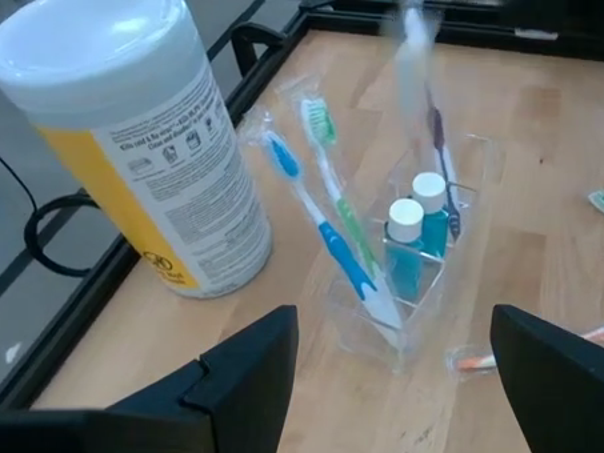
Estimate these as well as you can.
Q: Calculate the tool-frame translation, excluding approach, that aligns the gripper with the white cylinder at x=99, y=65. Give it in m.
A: 0.130 meters to the left, then 0.066 meters up.
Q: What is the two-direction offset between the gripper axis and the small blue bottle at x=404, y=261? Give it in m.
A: 0.024 meters to the right, then 0.056 meters down.
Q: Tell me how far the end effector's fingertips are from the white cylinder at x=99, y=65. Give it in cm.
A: Around 18.9 centimeters.
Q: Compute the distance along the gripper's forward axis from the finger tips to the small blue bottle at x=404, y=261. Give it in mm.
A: Around 174 millimeters.
